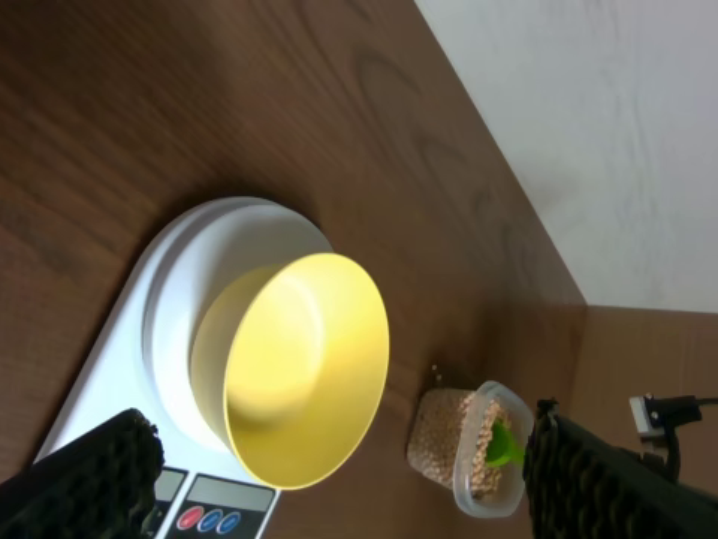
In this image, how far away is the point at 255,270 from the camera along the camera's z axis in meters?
0.250

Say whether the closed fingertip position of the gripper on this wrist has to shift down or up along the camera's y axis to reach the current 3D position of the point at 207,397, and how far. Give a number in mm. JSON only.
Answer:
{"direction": "down", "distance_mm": 25}

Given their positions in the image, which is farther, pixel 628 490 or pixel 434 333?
pixel 434 333

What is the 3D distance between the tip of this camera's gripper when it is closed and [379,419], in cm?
35.6

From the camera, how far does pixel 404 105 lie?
1.450ft

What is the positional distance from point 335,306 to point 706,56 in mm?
386

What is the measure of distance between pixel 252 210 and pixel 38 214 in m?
0.101

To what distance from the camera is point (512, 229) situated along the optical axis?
65.9cm

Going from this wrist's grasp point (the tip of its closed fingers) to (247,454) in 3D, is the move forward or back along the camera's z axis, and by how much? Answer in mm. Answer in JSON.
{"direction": "forward", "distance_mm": 143}

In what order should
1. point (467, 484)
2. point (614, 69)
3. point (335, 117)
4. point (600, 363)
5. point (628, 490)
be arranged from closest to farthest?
point (628, 490), point (335, 117), point (467, 484), point (614, 69), point (600, 363)

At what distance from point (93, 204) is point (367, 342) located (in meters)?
0.165

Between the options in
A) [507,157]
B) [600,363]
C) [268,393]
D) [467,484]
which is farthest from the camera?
[600,363]

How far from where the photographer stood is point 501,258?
2.088 feet

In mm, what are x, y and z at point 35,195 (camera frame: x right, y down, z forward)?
(-147, -34, 215)

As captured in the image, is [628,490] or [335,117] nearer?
[628,490]

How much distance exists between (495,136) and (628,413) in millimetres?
564

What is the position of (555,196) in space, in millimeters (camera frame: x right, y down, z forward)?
(265, -98, 661)

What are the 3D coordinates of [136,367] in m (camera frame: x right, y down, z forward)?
(-0.108, 0.048, 0.233)

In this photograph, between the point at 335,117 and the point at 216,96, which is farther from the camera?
the point at 335,117

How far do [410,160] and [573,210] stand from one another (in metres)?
0.334

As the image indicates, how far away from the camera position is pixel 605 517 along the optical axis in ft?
0.243

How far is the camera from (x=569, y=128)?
535 millimetres

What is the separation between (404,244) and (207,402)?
10.69 inches

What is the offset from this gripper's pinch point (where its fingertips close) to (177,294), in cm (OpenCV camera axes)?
(-8.5, -2.2, 13.9)

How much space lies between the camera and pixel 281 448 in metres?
0.264

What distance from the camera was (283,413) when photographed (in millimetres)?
287

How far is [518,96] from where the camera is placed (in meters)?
0.517
